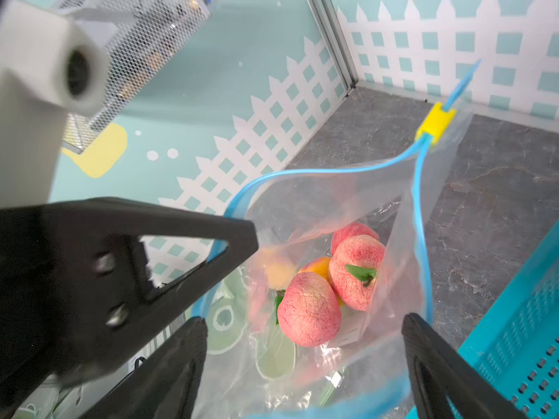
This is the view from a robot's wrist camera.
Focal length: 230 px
To get the tool pointing straight at the teal basket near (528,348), which way do I go and by how much? (in millimetres)
Answer: 234 millimeters to the right and 148 millimeters down
right of the claw: the peach near (360,252)? (Y/N)
Answer: Y
Measured only along the gripper's pointing direction, how far away from the fingertips is the peach near (360,252)? (in millimetres)
Answer: 156 millimeters
